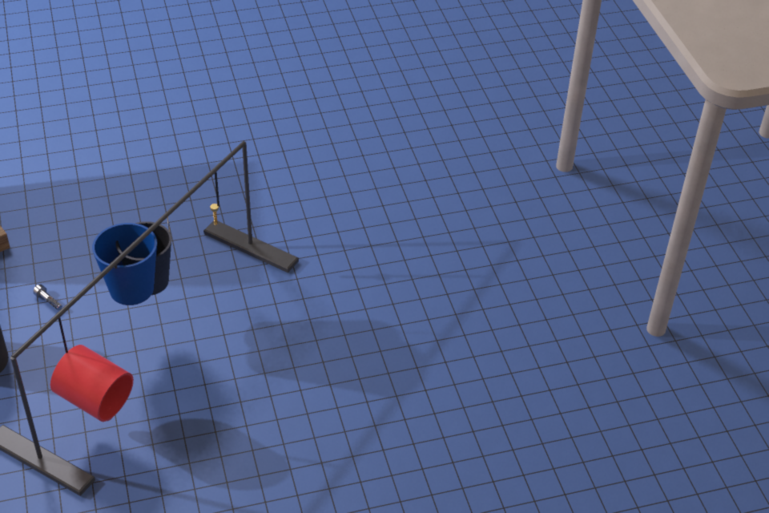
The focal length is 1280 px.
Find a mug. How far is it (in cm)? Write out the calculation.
Location: (91, 382)
Edges: (58, 363), (124, 402)
Apparent size = √((124 - 58)² + (402 - 363)²) = 77 px
Actual size ≈ 10.5 cm
Depth = focal length × actual size / apparent size = 1280 × 10.5 / 77 = 174.5 cm
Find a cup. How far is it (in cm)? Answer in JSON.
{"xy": [130, 276], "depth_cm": 170.0}
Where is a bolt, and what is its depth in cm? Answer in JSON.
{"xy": [42, 293], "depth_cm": 190.6}
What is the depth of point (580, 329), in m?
1.91
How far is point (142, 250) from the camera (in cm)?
176.0
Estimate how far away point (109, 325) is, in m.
1.88
